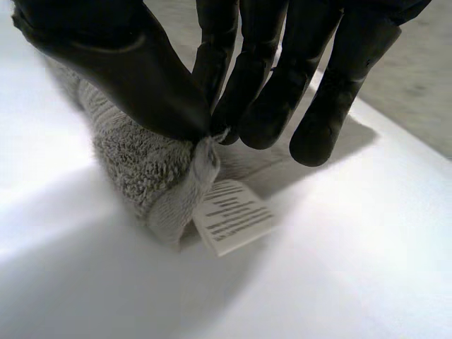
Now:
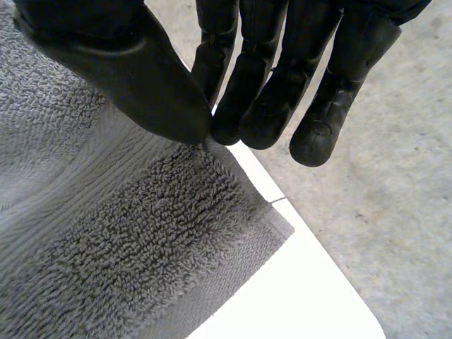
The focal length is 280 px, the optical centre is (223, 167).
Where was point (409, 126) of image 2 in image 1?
out of view
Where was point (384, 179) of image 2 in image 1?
out of view
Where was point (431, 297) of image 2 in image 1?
out of view
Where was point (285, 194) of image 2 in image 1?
[425, 141]
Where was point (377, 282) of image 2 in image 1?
out of view
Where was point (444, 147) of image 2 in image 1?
out of view
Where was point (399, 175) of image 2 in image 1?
out of view
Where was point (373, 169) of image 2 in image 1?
out of view
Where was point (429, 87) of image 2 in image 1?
out of view
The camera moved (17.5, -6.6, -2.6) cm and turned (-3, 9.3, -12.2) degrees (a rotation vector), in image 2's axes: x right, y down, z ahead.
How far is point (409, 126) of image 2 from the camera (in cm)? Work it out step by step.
Same point in image 1: out of view, so can't triangulate
Estimated depth: about 49.6 cm
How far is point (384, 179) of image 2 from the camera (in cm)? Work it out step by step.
Same point in image 1: out of view, so can't triangulate
Estimated depth: about 53.2 cm
